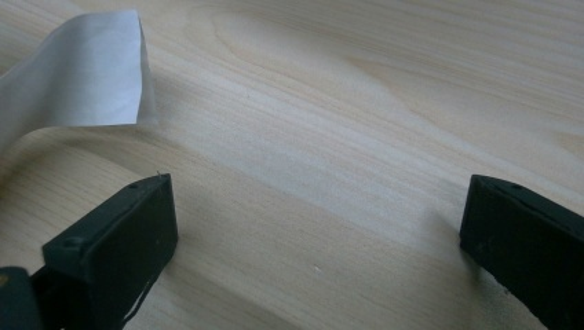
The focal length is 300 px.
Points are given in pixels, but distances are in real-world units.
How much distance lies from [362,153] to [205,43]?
0.089 meters

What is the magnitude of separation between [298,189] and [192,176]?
1.53 inches

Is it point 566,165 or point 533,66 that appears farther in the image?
point 533,66

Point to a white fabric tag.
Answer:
(76,76)

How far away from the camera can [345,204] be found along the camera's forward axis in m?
0.104

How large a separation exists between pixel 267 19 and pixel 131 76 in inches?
2.74

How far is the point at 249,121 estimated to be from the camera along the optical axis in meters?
0.120

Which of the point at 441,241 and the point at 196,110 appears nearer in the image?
the point at 441,241

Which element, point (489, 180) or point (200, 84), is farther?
point (200, 84)

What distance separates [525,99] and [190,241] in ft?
0.469

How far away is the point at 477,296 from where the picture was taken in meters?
0.091

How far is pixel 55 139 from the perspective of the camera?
0.383 feet

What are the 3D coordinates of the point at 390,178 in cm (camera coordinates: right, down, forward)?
(3.6, 0.5, 10.8)

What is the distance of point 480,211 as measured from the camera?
0.255ft

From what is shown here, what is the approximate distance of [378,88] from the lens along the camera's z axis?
0.127 m

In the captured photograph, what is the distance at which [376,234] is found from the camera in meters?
0.099

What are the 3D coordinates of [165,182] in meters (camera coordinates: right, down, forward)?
(-0.032, 0.005, 0.077)

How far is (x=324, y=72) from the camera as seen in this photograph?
13.1 cm
